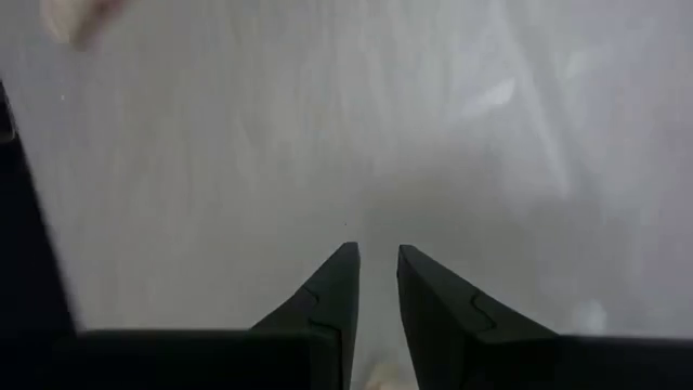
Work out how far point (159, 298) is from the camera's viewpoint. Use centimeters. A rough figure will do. 23
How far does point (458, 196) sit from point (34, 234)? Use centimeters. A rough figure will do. 31
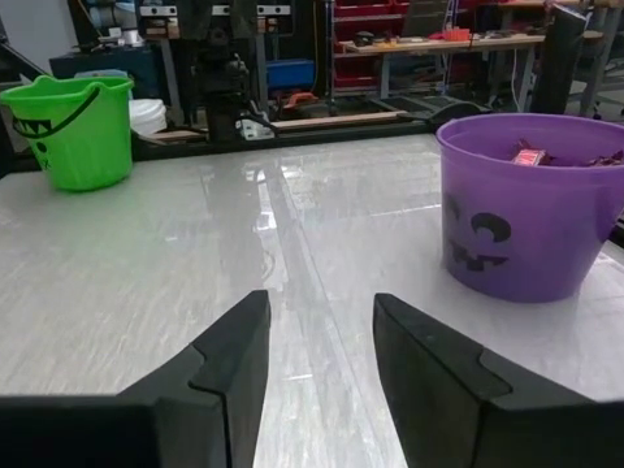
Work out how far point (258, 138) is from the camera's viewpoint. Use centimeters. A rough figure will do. 70
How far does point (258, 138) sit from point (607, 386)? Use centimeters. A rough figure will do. 57
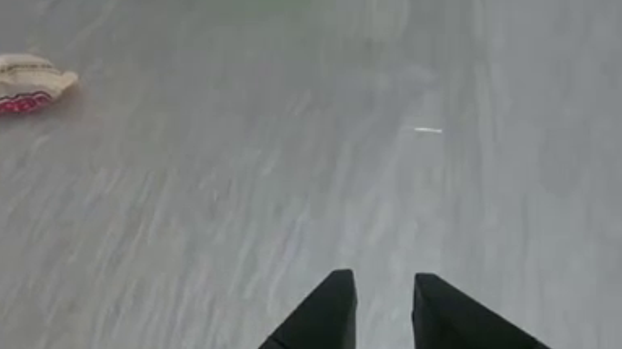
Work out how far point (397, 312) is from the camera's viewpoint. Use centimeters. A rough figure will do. 20
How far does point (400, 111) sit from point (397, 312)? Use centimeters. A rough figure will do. 10
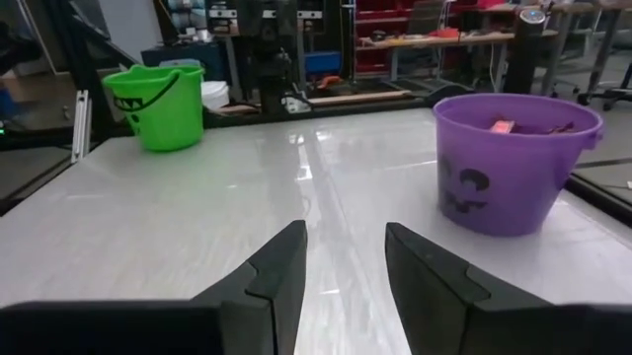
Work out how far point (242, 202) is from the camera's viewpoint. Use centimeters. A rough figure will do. 41
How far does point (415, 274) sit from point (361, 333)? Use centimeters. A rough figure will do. 18
